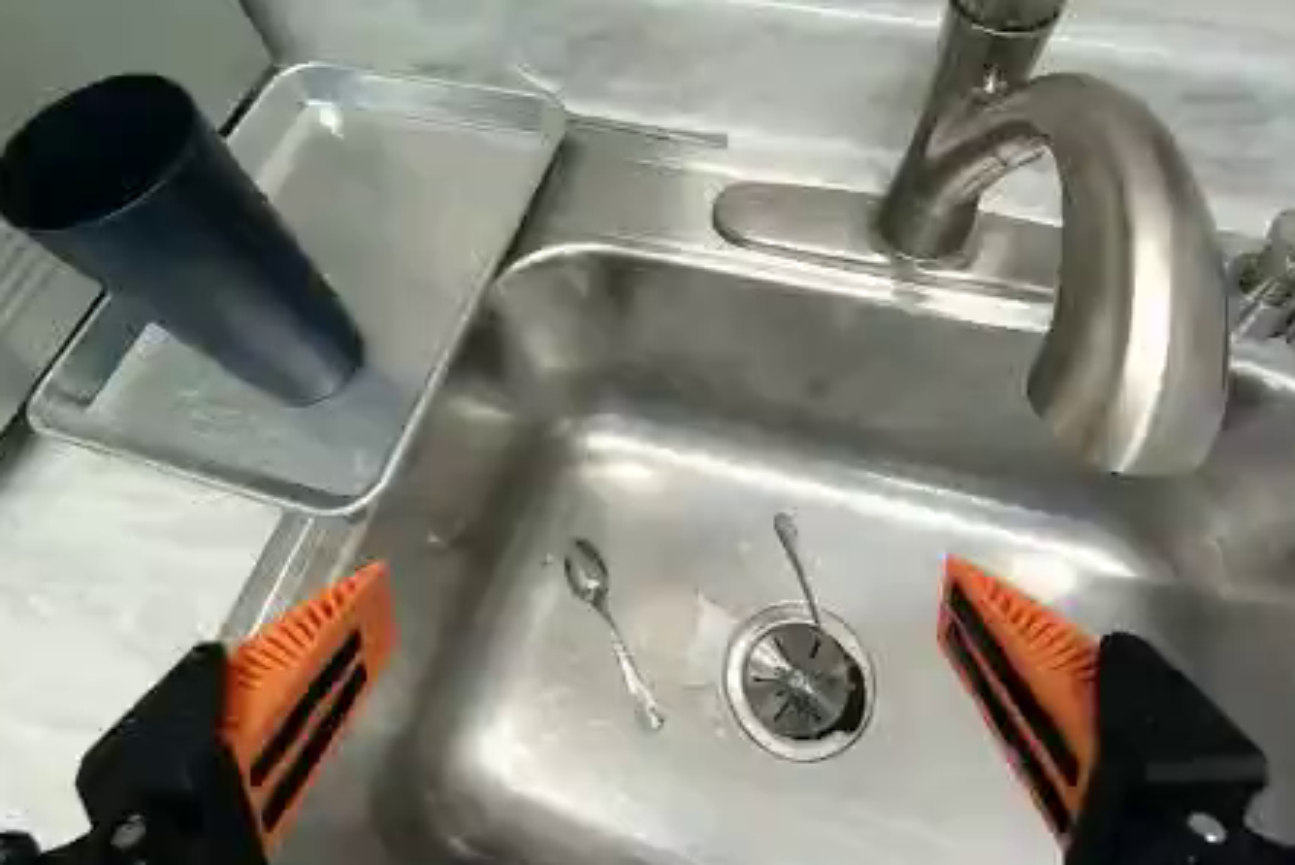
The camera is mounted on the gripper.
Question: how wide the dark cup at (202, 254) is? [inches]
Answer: 3.3 inches

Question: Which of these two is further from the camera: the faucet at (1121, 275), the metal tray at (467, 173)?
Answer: The metal tray

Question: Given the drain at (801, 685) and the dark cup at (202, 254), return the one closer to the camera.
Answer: The dark cup

